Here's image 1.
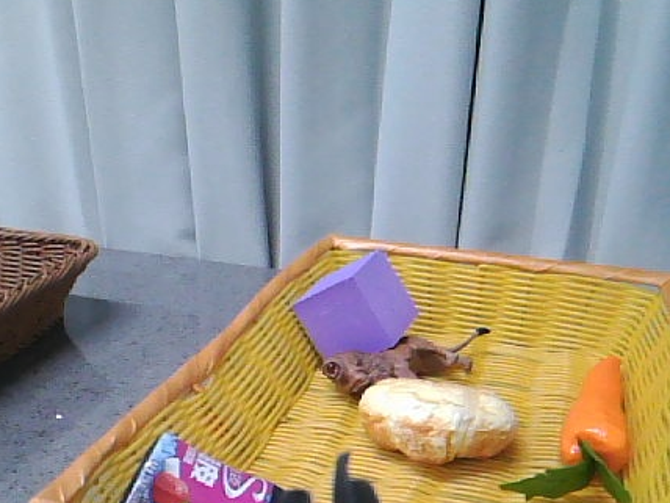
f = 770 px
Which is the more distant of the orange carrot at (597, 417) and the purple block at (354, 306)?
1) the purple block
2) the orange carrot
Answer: 1
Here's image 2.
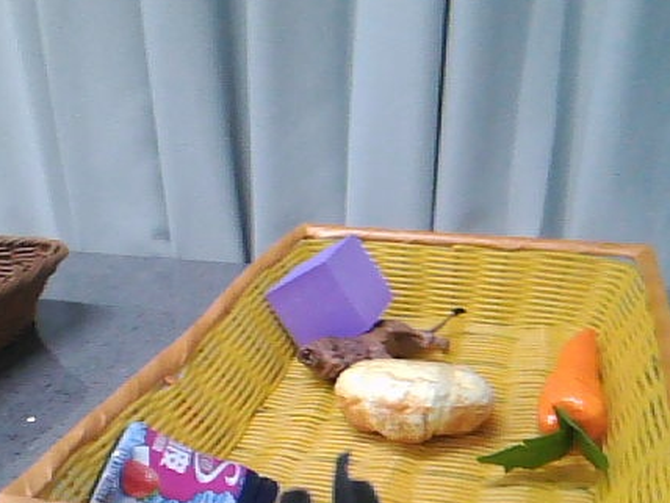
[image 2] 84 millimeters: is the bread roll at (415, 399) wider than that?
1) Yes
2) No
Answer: 2
